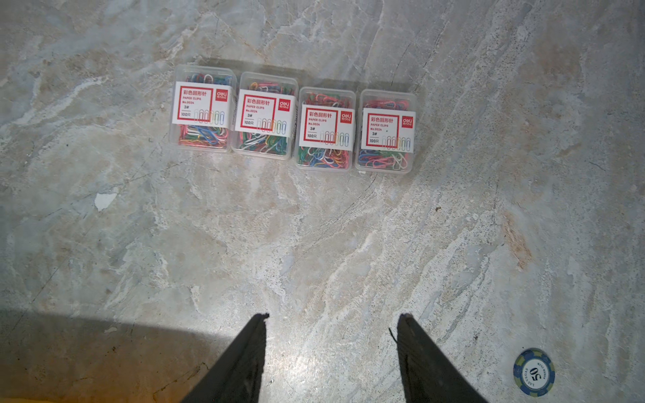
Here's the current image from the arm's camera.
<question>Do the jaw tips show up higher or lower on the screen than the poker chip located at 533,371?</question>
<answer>higher</answer>
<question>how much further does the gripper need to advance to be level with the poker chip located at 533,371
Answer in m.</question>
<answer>0.067</answer>
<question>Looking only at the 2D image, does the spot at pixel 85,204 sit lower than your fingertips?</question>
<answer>no</answer>
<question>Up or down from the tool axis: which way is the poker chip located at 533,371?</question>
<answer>down</answer>
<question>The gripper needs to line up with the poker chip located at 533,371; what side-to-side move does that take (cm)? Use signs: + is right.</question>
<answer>+20.1</answer>
